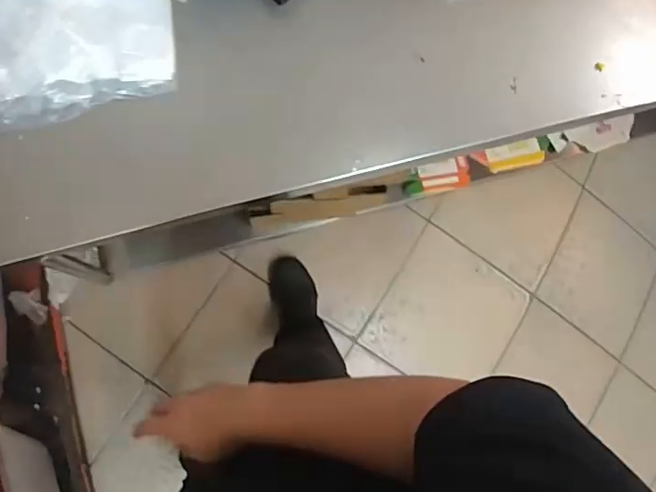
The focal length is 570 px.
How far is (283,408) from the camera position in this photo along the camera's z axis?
507 millimetres

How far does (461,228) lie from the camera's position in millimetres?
1621

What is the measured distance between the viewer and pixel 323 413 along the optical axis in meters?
0.490

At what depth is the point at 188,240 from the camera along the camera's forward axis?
143.5cm

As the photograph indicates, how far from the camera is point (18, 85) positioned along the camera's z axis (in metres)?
0.658

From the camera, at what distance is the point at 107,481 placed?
55.99 inches

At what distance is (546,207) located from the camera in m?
1.636

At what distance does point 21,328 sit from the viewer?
1.357 meters

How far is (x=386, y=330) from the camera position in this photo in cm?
158.9

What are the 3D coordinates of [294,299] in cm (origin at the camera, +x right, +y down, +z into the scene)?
(-8.2, 13.4, 142.2)
